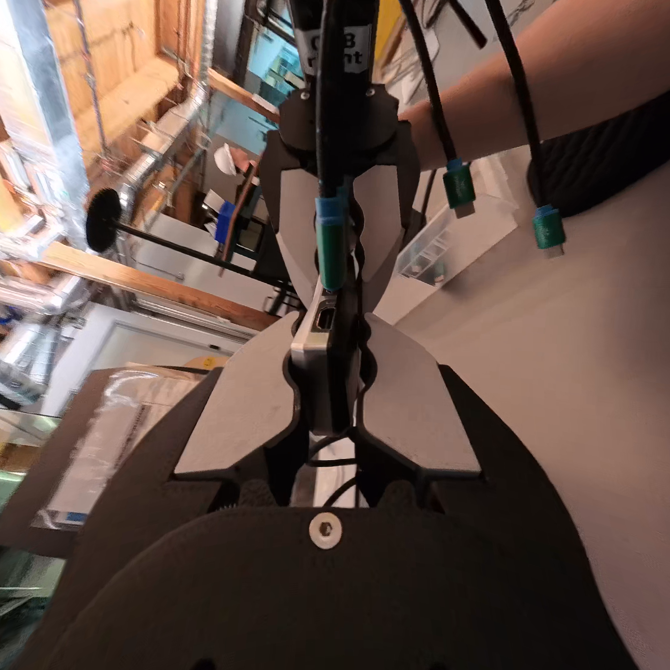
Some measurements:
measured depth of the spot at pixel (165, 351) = 12.9 feet
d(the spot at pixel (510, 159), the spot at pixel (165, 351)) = 14.5 feet
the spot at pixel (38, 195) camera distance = 7.4 feet
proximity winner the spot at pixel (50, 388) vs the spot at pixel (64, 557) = the spot at pixel (64, 557)
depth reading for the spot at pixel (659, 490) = 0.6 feet
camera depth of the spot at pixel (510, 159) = 1.3 feet
